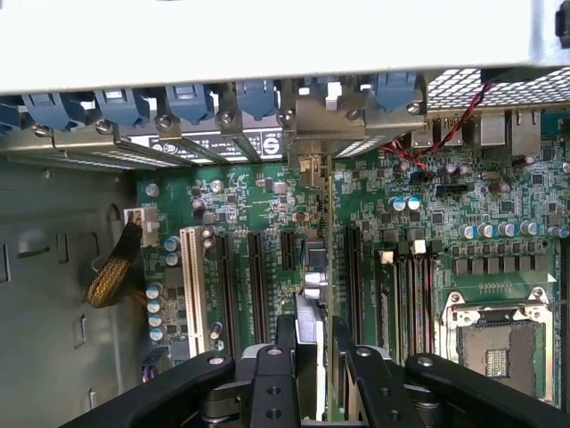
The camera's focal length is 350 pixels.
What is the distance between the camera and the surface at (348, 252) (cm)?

The depth is 22.4 centimetres.

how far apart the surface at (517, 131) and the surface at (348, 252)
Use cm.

Best guess: 11.8 centimetres.

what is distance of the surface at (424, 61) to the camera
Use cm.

I'd say 7.2 centimetres.

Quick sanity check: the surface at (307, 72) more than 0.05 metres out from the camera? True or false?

True.

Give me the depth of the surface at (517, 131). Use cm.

Close to 19.4 centimetres.

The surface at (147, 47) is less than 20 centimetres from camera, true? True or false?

True.

